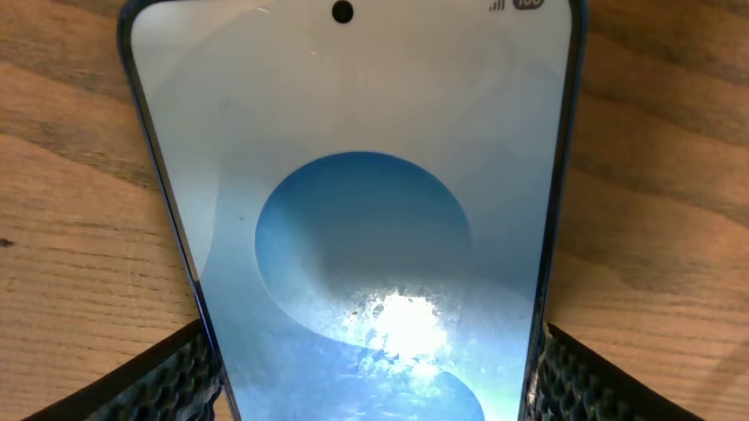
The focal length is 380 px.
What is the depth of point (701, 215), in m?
0.081
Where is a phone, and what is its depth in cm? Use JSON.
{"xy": [357, 121], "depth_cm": 6.6}
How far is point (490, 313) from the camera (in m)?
0.082
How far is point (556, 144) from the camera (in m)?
0.070
